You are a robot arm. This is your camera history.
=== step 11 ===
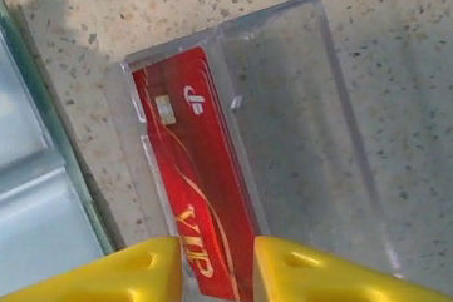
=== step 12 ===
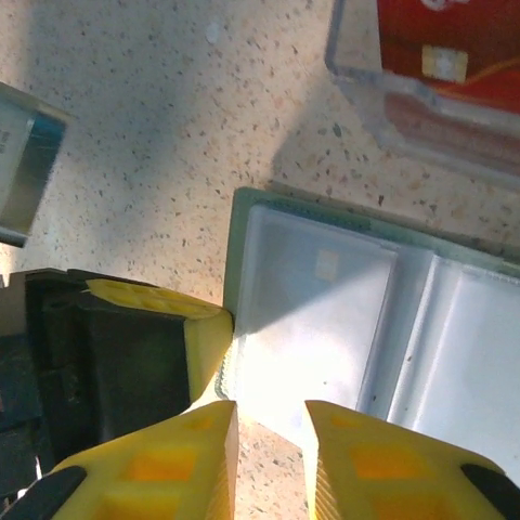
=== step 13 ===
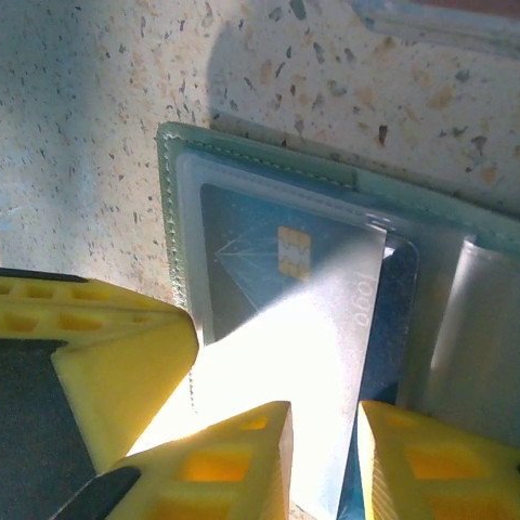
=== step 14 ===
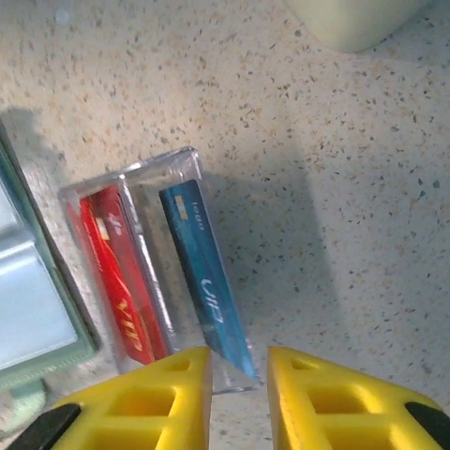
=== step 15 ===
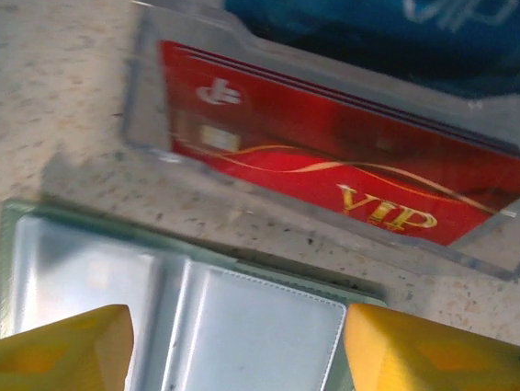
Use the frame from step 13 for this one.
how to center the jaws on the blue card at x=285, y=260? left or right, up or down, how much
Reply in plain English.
0.3 in to the left and 1.3 in up, then it's aligned.
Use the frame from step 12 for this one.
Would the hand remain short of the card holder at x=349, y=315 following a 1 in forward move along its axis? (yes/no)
yes
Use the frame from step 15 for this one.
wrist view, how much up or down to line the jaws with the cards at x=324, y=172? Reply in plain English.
Offset is 1.3 in up.
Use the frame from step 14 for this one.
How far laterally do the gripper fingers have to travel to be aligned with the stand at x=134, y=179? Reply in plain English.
Something like 2.2 in to the left.
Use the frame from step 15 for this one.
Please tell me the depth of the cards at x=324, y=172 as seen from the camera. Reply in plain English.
3.9 in.
